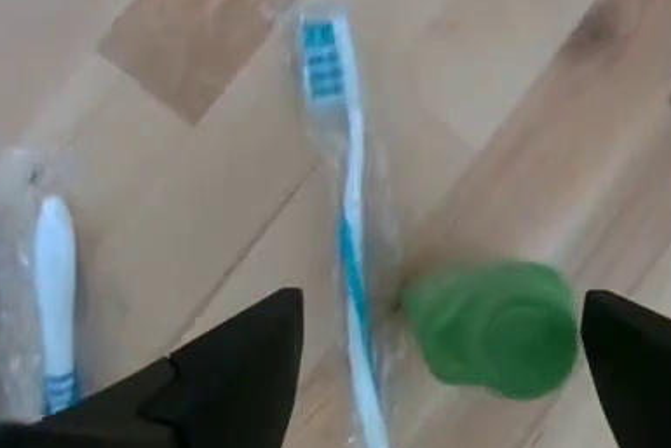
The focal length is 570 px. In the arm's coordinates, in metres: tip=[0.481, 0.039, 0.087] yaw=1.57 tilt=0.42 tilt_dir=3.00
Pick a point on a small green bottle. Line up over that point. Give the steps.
Small green bottle: at (492, 328)
Spot straight below the gripper: (405, 282)
Error right in the picture: about 0.011 m
Error up in the picture: about -0.004 m
Picture right, in the arm's axes = (cos(yaw), sin(yaw)) = (cos(1.57), sin(1.57)) = (0.001, 1.000)
Picture up, in the arm's axes = (-sin(yaw), cos(yaw)) = (-1.000, 0.001)
Move = error right * picture right + error up * picture up = 0.011 * (0.001, 1.000) + (-0.004) * (-1.000, 0.001) = (0.004, 0.011) m
New position = tip + move = (0.481, 0.039) + (0.004, 0.011) = (0.485, 0.050) m
Distance to move = sqrt(0.004^2 + 0.011^2) = 0.012 m
Already lined up (within 0.02 m)? 0.012 < 0.02, so yes
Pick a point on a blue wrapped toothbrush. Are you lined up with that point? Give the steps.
Blue wrapped toothbrush: at (349, 248)
Spot straight below the gripper: (405, 282)
Error right in the picture: about -0.020 m
Error up in the picture: about 0.013 m
Picture right, in the arm's axes = (cos(yaw), sin(yaw)) = (cos(1.57), sin(1.57)) = (0.001, 1.000)
Picture up, in the arm's axes = (-sin(yaw), cos(yaw)) = (-1.000, 0.001)
Move = error right * picture right + error up * picture up = -0.020 * (0.001, 1.000) + 0.013 * (-1.000, 0.001) = (-0.013, -0.020) m
New position = tip + move = (0.481, 0.039) + (-0.013, -0.020) = (0.468, 0.019) m
Distance to move = sqrt((-0.013)^2 + (-0.020)^2) = 0.024 m
Lined up (within 0.02 m)? 0.024 >= 0.02, so no
